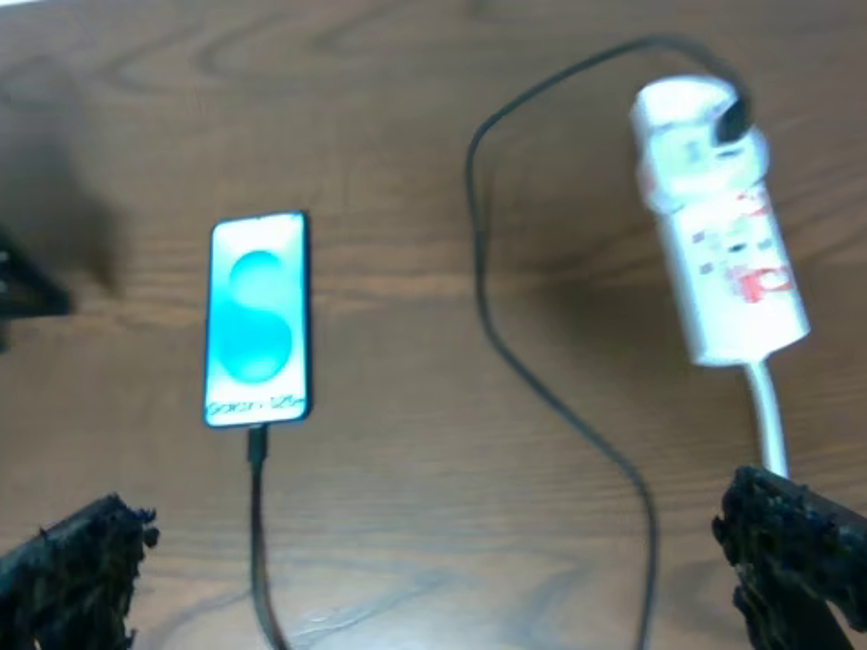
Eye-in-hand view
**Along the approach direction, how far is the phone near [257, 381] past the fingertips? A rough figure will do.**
0.27m

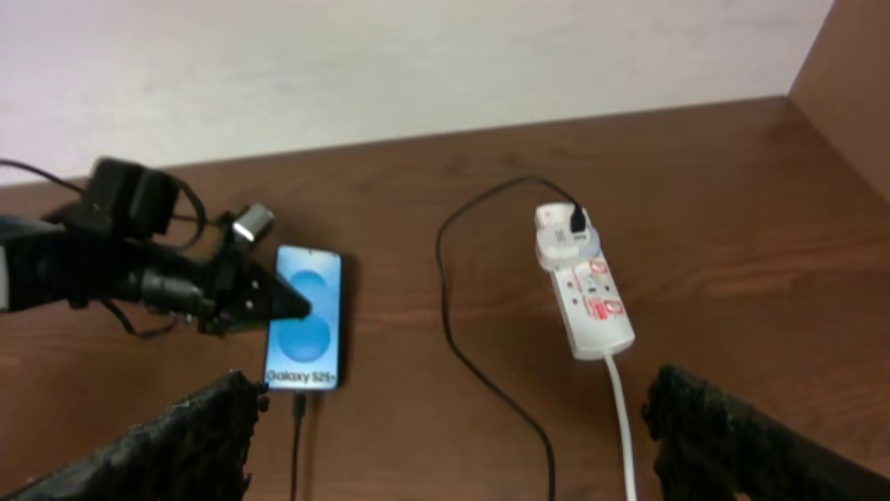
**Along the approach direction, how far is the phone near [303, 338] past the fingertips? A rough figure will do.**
0.32m

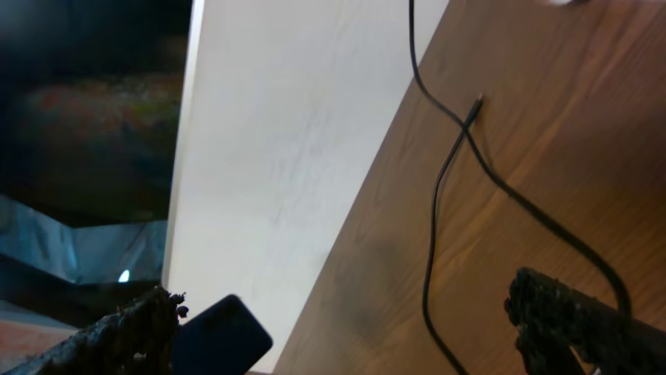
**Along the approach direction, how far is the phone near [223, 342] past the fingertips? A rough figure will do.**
0.18m

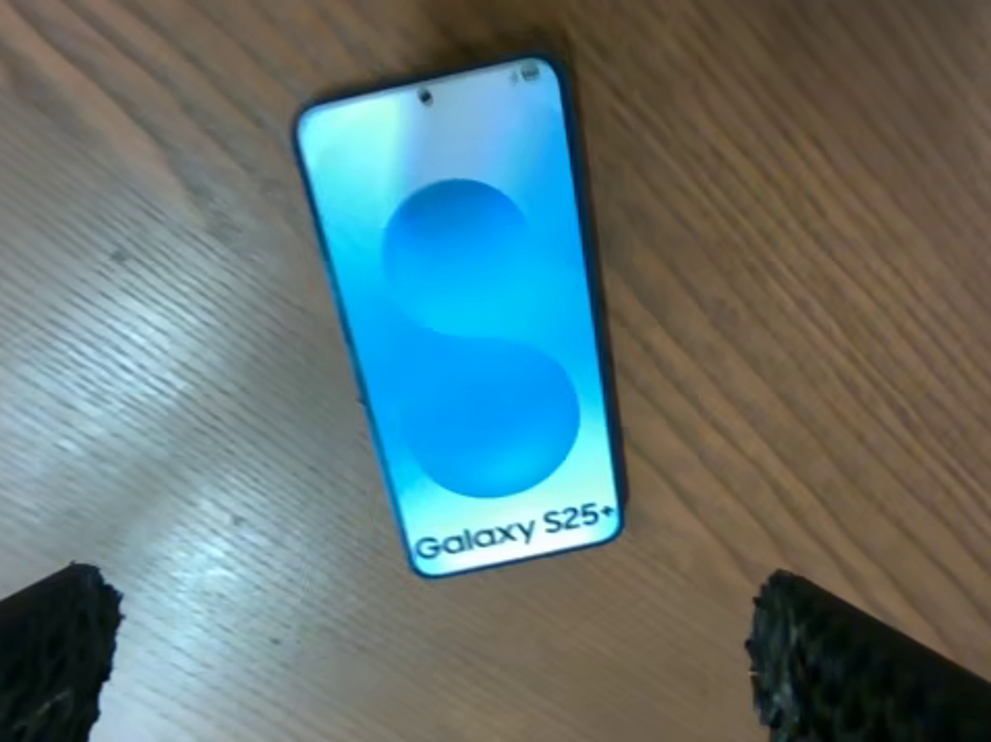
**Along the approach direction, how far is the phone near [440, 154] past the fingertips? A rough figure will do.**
0.12m

